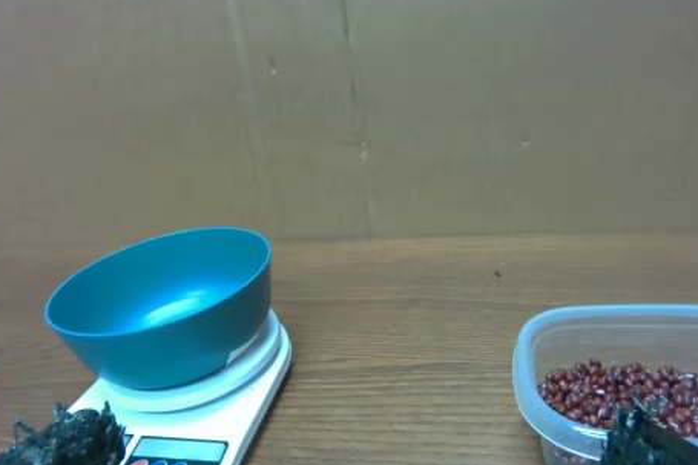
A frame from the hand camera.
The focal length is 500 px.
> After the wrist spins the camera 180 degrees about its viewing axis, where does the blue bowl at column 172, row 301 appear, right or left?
Right
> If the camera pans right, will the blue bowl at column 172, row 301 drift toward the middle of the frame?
No
